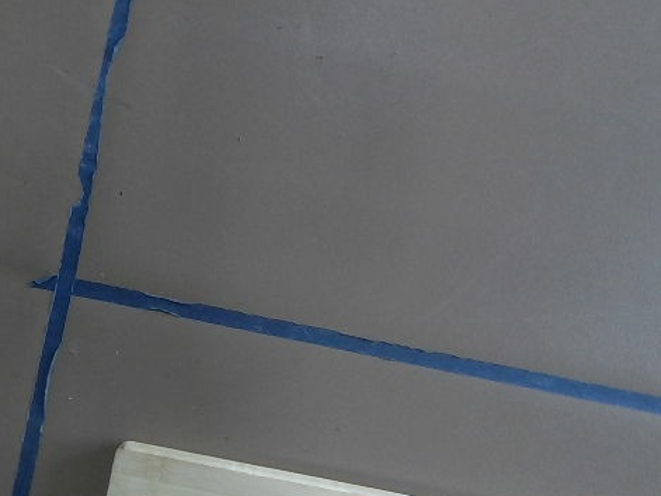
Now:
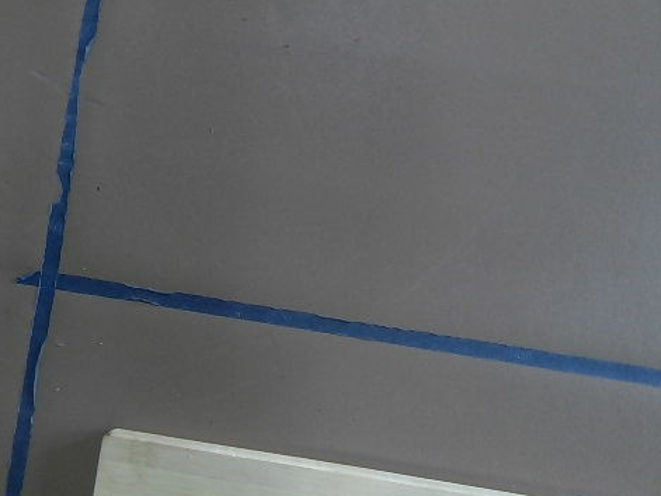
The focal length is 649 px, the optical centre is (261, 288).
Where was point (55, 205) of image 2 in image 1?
[75, 208]
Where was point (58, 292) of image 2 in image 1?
[74, 298]
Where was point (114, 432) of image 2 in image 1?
[127, 444]
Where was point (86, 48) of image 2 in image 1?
[114, 48]
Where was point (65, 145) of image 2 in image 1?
[88, 147]
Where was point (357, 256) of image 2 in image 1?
[382, 274]
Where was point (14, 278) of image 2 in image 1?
[29, 282]
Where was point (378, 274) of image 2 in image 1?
[403, 294]
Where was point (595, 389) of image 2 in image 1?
[615, 418]
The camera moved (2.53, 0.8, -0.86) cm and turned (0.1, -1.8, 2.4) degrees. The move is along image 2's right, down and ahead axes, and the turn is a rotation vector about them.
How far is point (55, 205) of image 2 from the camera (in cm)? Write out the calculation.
In image 1: (75, 208)
Lens distortion: small
Without the rotation = (75, 208) rotated by (-0.1, 1.8, -2.4) degrees = (94, 217)
Shift in x = 94 − 55 = 39 px
Pixels from centre = 94 − 261 = -167 px
Depth = (focal length × move right − pixels from centre × move ahead) / shift = (649 × 2.53 − (-167) × (-0.86)) / 39 = (1641.97 − 143.62) / 39 = 1498.35 / 39 = 38.4 cm
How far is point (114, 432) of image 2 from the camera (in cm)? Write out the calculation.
In image 1: (127, 444)
Lens distortion: small
Without the rotation = (127, 444) rotated by (-0.1, 1.8, -2.4) degrees = (155, 449)
Shift in x = 155 − 114 = 41 px
Pixels from centre = 155 − 261 = -106 px
Depth = (focal length × move right − pixels from centre × move ahead) / shift = (649 × 2.53 − (-106) × (-0.86)) / 41 = (1641.97 − 91.16) / 41 = 1550.81 / 41 = 37.8 cm
